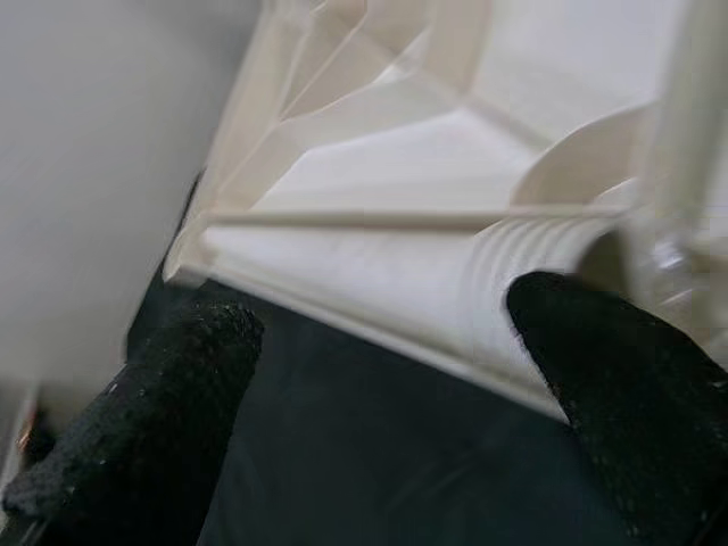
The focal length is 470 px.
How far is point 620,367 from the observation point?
6.9cm

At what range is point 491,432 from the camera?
15.1 centimetres

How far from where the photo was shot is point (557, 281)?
3.50 inches

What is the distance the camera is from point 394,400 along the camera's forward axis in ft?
0.63

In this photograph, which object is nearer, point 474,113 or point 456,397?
point 456,397

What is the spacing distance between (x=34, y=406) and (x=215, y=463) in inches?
30.12

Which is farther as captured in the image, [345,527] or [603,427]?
[345,527]

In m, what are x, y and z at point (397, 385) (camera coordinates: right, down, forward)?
(0.010, 0.047, 0.194)

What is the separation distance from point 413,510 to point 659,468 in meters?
0.12

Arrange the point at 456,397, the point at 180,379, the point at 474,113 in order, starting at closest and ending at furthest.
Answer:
the point at 180,379, the point at 456,397, the point at 474,113

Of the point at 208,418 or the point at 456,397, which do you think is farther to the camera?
the point at 456,397

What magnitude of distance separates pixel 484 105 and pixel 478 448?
15.3cm

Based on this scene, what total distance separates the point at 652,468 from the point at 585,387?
0.052 feet

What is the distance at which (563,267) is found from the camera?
0.343 ft

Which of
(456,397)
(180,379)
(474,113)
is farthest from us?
(474,113)

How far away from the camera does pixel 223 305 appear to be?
91 mm

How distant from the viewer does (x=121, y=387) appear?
0.06m

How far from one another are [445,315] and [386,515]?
0.09 m

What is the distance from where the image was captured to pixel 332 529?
0.20 meters

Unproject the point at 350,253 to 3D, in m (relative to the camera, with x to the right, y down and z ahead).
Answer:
(-0.009, -0.008, 0.205)

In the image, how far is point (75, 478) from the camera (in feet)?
0.17

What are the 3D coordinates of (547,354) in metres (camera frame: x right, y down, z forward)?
(0.033, 0.016, 0.088)
